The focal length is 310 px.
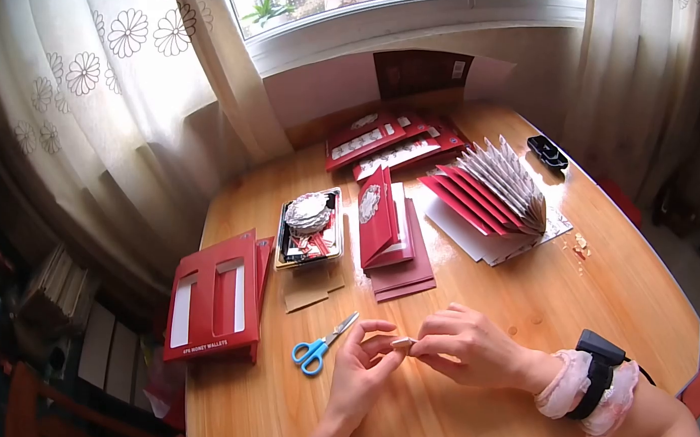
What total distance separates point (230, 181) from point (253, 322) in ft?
1.59

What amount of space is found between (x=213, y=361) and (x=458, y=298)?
15.31 inches

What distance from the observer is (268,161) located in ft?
2.72

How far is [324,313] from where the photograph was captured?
460 mm

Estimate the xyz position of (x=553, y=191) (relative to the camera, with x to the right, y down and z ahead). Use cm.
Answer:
(39.7, -6.1, 51.3)

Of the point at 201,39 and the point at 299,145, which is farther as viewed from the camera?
the point at 299,145

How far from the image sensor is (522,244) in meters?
0.44

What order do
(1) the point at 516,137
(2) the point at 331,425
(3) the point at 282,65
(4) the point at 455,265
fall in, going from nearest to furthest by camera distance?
(2) the point at 331,425
(4) the point at 455,265
(1) the point at 516,137
(3) the point at 282,65

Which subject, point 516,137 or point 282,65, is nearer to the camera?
point 516,137

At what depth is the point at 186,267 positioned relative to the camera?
545 mm

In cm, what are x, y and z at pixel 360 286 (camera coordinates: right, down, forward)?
(1.6, 10.6, 47.4)

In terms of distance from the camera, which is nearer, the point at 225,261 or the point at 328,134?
the point at 225,261

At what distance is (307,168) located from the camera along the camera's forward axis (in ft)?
2.46

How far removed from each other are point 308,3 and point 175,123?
789 mm

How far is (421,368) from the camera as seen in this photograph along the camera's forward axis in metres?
0.36

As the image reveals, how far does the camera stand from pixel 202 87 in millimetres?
658

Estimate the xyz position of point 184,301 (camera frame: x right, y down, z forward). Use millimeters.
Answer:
(-309, 144, 498)

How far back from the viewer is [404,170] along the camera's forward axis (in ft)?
2.01

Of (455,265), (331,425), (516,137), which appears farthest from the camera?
(516,137)

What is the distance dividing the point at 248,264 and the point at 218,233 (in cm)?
22.8

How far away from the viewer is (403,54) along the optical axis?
0.65 m

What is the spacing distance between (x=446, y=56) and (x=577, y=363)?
2.243 feet

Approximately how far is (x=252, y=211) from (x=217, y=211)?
0.12 m
